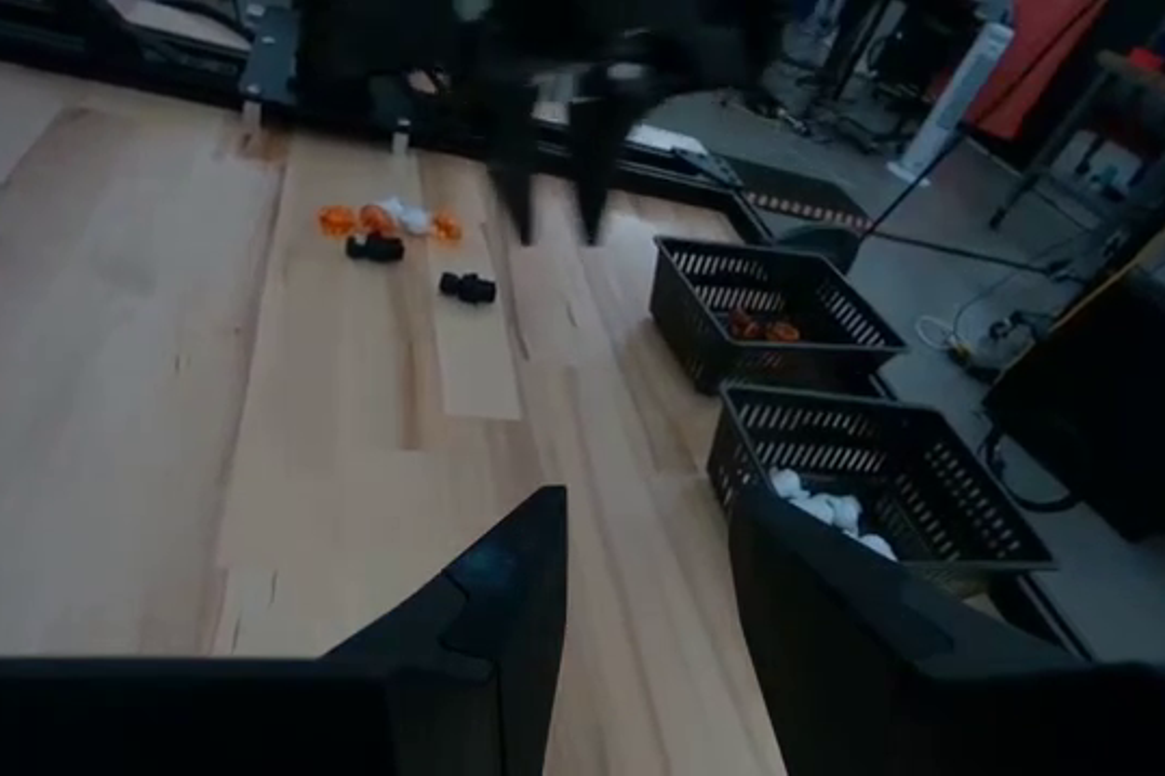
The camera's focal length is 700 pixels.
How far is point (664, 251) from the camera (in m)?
0.45
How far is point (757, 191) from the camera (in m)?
3.10
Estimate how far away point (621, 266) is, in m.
0.53
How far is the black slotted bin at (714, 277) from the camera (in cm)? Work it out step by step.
Physical size ≈ 16.6 cm
Opposite edges: (652, 312), (893, 331)
Size in the image = √((893 − 652)² + (331 − 312)²) = 242 px
Distance from the camera = focal length × physical size / size in the image = 700 × 16.6 / 242 = 48.0 cm
